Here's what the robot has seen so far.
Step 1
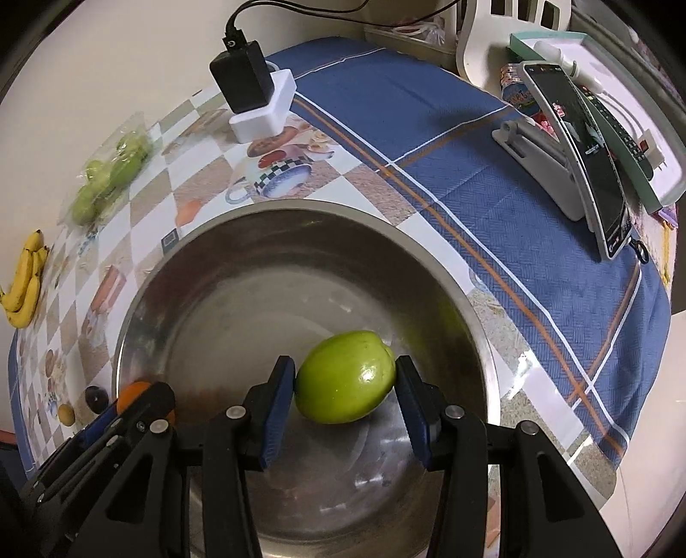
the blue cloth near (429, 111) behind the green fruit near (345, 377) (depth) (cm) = 10.1
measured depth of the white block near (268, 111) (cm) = 19.6
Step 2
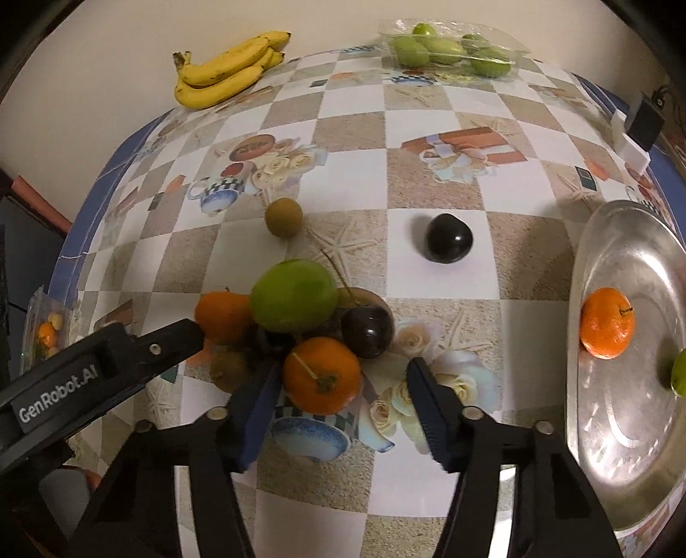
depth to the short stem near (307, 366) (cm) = 10.8
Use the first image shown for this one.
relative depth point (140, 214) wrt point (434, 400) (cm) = 14.1
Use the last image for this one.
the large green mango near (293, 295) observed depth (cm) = 11.2
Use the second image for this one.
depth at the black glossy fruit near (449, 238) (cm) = 13.0
